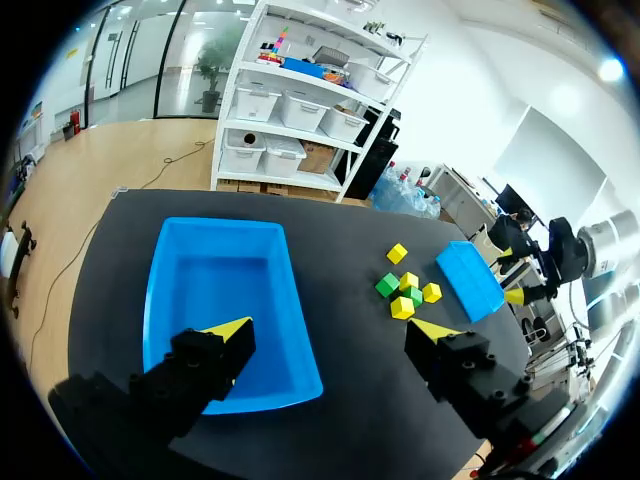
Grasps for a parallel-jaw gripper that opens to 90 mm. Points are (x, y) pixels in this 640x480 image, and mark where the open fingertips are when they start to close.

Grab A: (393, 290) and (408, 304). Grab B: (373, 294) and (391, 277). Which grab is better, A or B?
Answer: B

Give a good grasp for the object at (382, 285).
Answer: [[375, 277], [394, 296]]

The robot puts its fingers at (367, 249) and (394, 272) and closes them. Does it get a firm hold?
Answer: No

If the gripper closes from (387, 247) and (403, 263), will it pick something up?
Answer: Yes

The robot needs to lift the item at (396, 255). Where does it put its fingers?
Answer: [[387, 248], [402, 264]]

